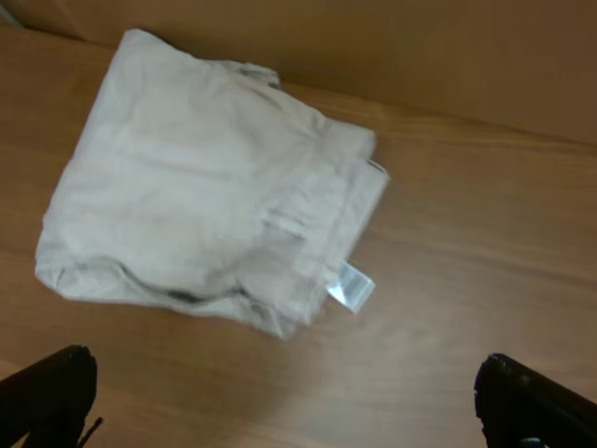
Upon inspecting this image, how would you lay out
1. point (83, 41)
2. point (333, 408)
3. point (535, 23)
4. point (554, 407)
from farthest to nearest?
point (83, 41) → point (333, 408) → point (535, 23) → point (554, 407)

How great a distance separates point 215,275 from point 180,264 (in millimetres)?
34

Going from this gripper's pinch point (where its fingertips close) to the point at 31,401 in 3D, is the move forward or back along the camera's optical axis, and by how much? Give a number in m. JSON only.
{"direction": "back", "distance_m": 0.024}

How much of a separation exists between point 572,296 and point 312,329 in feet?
0.906

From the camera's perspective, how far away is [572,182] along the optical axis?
1.534 feet

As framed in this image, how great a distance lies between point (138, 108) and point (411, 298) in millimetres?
336

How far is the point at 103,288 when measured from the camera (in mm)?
378

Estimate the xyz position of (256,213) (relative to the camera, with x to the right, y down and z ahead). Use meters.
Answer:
(-0.041, -0.010, 0.399)

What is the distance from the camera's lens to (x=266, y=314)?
368mm

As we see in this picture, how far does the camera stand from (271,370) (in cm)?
39.2

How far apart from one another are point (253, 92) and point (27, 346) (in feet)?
1.116

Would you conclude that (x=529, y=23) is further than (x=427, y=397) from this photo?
No

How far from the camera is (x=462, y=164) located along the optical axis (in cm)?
46.8

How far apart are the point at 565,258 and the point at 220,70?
16.62 inches

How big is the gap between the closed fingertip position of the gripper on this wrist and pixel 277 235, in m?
0.303

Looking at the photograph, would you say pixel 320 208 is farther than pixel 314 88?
No

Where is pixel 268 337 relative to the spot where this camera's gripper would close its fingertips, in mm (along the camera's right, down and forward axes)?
(-27, 79, 306)

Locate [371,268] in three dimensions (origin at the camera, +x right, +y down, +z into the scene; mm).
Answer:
(76, 47, 427)

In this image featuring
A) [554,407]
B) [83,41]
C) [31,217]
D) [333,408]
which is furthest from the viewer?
[83,41]

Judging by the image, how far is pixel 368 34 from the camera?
0.383 m

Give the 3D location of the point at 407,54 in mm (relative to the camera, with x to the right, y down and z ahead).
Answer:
(107, -167, 398)

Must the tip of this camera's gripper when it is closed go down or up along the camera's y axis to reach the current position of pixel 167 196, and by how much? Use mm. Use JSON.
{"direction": "up", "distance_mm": 61}

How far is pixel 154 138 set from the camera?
1.285 ft

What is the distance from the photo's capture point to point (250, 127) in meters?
0.408

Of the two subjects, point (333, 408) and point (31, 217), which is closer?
point (333, 408)

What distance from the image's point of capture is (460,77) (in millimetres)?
413

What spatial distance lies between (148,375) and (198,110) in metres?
0.267
